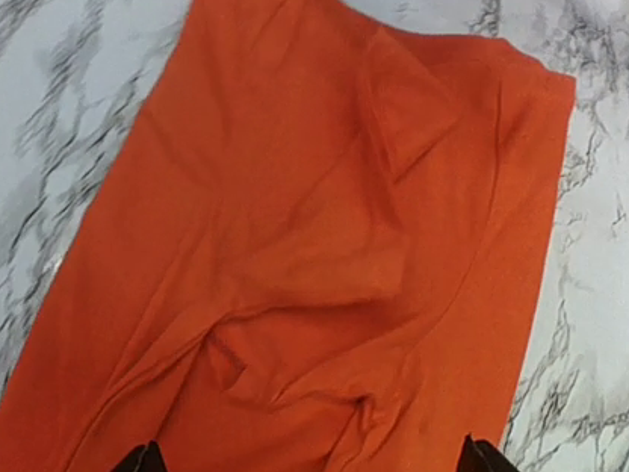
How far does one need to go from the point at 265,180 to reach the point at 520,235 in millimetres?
141

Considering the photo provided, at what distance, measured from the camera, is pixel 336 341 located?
0.747ft

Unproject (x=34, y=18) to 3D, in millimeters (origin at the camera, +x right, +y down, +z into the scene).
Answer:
(-176, -133, 265)

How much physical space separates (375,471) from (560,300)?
0.467 feet

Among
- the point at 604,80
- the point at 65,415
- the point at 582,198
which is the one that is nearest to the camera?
the point at 65,415

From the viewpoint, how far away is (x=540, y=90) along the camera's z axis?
293mm

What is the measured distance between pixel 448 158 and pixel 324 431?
0.515ft

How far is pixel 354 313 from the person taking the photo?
233 mm

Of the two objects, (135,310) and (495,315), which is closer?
(135,310)

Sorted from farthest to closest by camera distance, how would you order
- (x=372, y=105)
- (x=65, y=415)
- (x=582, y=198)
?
1. (x=582, y=198)
2. (x=372, y=105)
3. (x=65, y=415)

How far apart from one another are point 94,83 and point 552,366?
29.9cm

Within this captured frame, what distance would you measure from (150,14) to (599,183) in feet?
1.010

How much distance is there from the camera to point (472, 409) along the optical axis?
230mm

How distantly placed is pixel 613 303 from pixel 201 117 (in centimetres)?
26.2

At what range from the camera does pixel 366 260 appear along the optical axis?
0.223 m

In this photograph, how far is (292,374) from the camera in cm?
22.1

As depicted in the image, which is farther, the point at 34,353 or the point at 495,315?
the point at 495,315

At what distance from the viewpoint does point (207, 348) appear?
220 millimetres

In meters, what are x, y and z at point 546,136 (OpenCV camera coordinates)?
(0.142, -0.059, 0.285)

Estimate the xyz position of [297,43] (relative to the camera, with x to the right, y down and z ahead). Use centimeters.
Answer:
(-0.9, -10.6, 26.8)

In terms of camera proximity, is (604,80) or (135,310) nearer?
(135,310)

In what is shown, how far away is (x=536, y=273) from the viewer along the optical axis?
260mm

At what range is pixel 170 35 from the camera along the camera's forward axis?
0.278 metres
